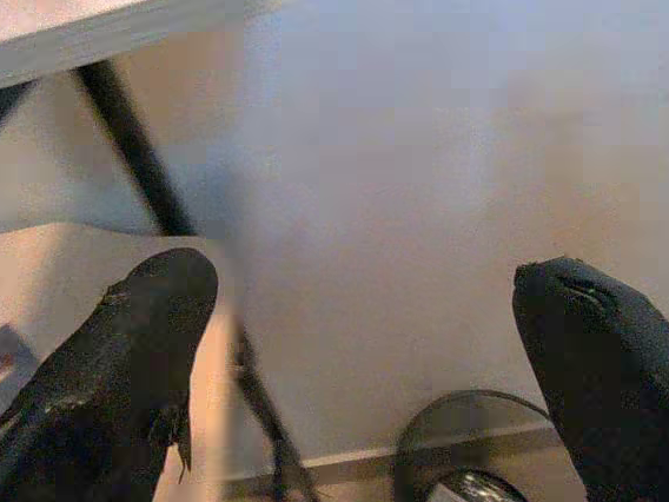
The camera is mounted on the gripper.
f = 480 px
Q: In terms of distance to the camera, which is greater: the point at <339, 501> or the point at <485, 86>?
A: The point at <339, 501>
